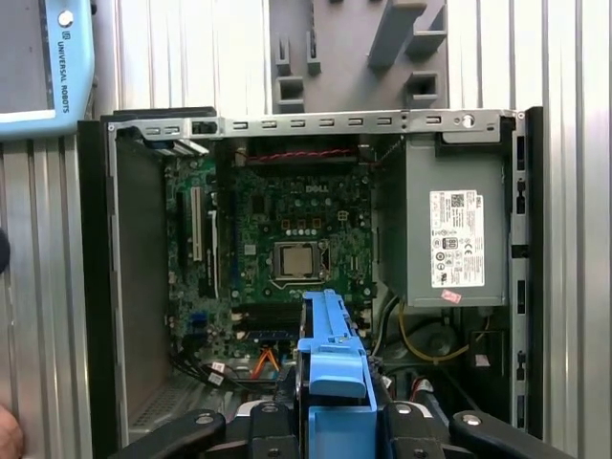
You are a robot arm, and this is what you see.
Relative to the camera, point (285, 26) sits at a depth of 44.8 centimeters.
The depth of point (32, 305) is 47.7 centimeters.
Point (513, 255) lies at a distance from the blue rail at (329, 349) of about 21.3 centimeters.
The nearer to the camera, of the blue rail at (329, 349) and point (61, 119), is the blue rail at (329, 349).
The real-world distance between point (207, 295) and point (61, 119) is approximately 26.4 centimeters.
